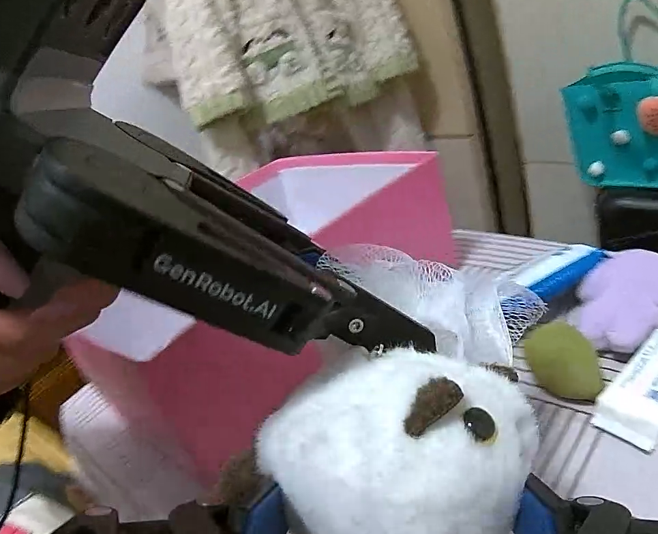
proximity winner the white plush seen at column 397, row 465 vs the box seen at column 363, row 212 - the white plush
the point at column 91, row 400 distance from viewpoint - 0.429 meters
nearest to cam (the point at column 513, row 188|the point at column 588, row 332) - the point at column 588, row 332
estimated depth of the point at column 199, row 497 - 0.280 meters
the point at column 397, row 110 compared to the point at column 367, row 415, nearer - the point at column 367, row 415
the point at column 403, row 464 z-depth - 0.114 meters
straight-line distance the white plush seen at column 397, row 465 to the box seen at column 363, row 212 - 0.230 meters
